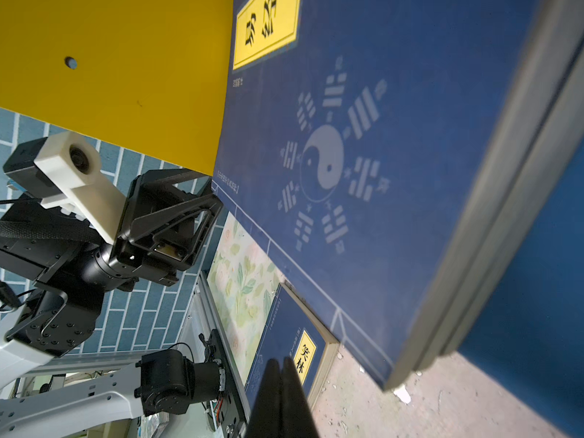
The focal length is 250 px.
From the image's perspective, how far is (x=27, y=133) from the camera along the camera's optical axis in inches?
16.95

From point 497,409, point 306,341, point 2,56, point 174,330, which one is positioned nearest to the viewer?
point 2,56

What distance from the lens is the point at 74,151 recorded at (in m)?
0.166

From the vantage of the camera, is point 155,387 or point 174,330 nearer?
point 155,387

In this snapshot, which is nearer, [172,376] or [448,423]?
[448,423]

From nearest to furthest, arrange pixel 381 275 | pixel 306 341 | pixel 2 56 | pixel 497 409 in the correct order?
pixel 381 275, pixel 2 56, pixel 497 409, pixel 306 341

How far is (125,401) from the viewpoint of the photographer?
0.343 meters

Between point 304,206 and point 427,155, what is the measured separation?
4.6cm

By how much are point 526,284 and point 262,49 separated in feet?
0.471

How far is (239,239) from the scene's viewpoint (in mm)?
539

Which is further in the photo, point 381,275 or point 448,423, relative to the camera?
point 448,423

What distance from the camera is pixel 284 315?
1.144 ft

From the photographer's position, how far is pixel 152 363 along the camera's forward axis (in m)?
0.395

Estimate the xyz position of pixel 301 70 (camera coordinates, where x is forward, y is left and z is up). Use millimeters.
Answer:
(103, -4, 56)

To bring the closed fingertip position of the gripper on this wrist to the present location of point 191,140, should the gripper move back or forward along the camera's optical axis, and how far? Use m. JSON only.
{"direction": "forward", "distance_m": 0.096}

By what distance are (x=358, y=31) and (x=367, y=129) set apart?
30mm

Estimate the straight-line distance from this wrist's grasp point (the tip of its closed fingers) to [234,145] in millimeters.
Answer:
130

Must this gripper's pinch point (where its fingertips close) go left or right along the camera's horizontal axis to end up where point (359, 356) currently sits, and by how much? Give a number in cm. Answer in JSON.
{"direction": "right", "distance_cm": 2.5}

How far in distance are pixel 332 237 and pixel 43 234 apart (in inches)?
10.15

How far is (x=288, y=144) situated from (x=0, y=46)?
16.5 cm

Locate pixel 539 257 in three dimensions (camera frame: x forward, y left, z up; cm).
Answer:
(6.6, -6.2, -0.9)

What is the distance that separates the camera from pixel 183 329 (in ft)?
2.425

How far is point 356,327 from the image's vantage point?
7.0cm

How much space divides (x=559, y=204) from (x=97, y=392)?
0.510m

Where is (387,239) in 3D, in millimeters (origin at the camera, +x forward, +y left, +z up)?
(64, -24, -5)

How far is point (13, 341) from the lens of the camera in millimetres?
216

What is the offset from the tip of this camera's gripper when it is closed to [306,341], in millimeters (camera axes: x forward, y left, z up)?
(207, -24, -87)
